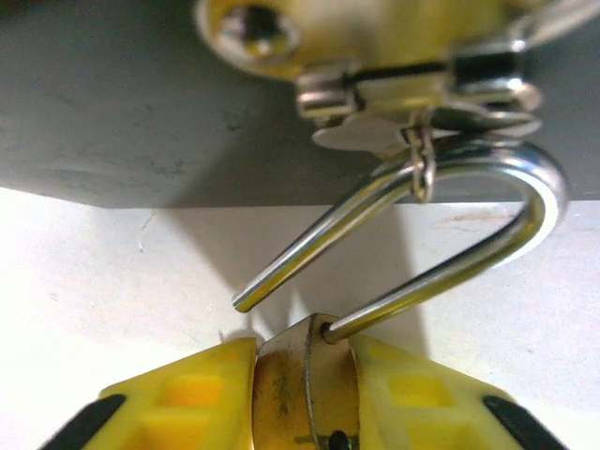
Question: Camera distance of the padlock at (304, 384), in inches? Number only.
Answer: 2.8

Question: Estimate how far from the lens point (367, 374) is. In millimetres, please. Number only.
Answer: 72

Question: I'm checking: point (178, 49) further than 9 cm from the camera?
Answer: no

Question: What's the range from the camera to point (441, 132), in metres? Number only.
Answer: 0.050

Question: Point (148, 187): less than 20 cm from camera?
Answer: yes

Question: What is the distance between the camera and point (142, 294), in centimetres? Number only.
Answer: 12.2

